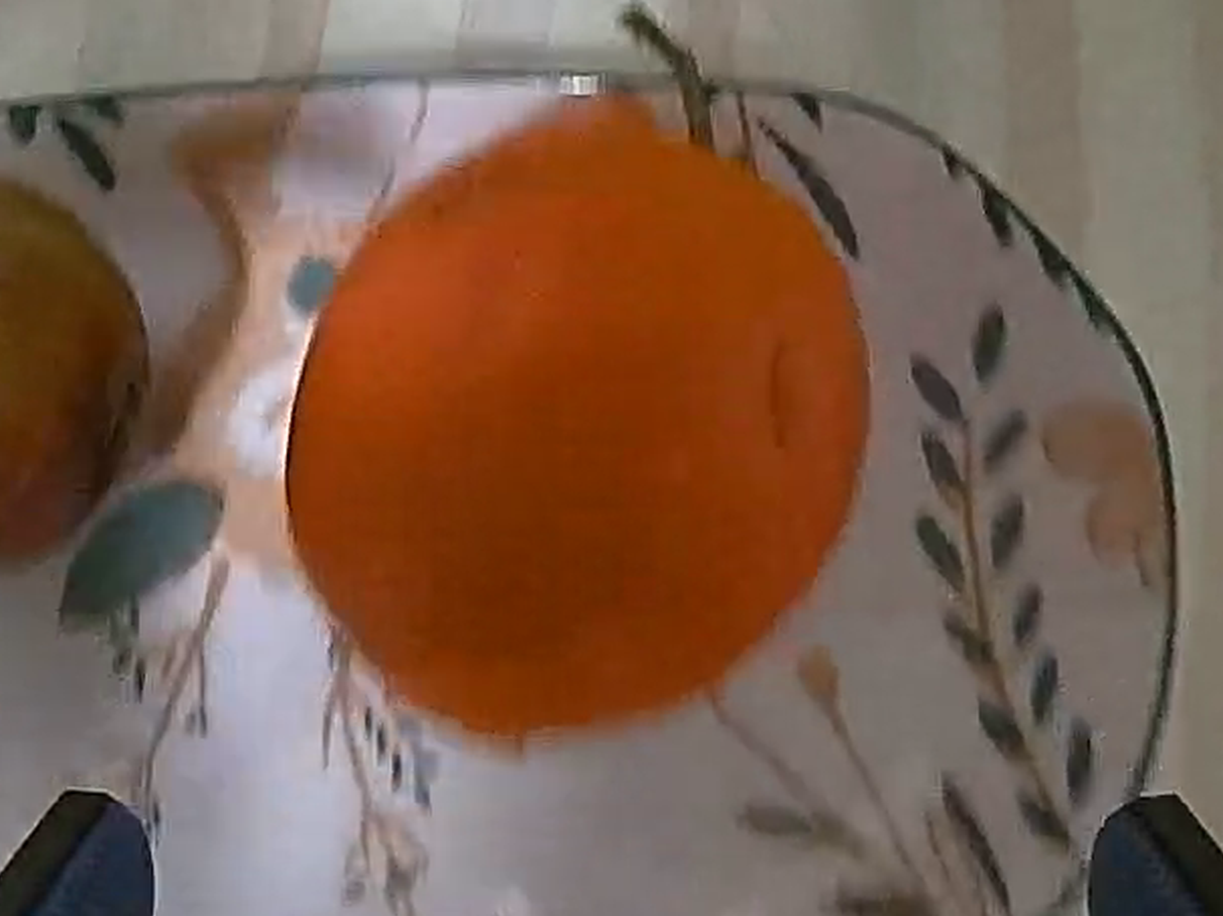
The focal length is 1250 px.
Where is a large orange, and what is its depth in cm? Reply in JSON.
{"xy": [584, 390], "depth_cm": 14.1}
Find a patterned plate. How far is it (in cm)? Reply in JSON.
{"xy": [763, 880], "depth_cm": 20.0}
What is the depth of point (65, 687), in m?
0.22
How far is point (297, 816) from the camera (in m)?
0.21
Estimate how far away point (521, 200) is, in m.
0.14
